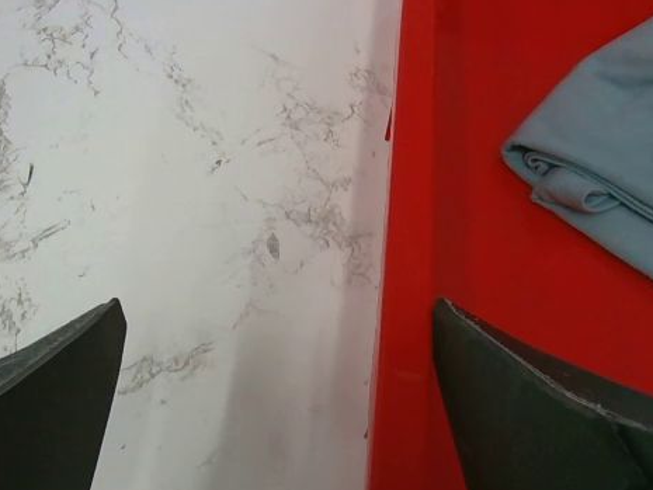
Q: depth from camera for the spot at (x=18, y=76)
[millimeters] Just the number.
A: 292
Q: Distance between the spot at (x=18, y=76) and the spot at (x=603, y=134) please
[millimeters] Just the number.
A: 305
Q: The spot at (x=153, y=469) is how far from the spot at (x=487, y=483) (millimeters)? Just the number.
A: 128
